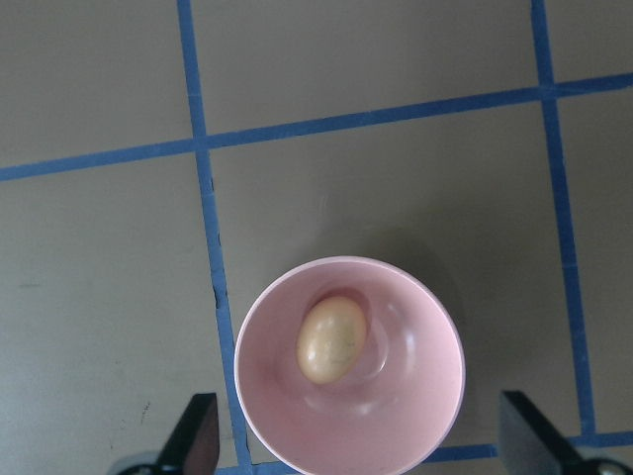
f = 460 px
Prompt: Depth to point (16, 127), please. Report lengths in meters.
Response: 0.341

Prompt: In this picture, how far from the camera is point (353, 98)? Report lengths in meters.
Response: 0.318

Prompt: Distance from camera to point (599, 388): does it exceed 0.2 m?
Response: Yes.

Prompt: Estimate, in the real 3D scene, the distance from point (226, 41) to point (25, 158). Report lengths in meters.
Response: 0.175

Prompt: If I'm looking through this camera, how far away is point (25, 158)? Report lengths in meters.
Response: 0.342

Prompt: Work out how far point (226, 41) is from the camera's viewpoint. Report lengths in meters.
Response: 0.325

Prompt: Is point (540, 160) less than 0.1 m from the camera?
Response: No.

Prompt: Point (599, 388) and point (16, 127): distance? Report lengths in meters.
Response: 0.458

